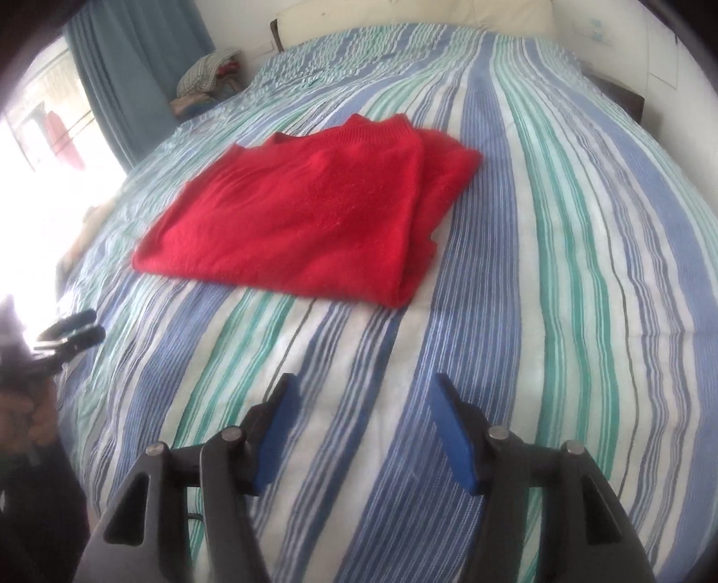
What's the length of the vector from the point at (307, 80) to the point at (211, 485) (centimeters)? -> 118.2 cm
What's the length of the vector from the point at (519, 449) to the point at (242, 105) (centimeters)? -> 129.8 cm
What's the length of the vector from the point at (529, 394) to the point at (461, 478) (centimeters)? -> 6.7 cm
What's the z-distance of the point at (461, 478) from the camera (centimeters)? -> 6.9 cm
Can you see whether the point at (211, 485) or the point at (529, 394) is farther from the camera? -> the point at (529, 394)
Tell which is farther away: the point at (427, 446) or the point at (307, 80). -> the point at (307, 80)
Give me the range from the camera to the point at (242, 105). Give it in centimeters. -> 84.0 cm
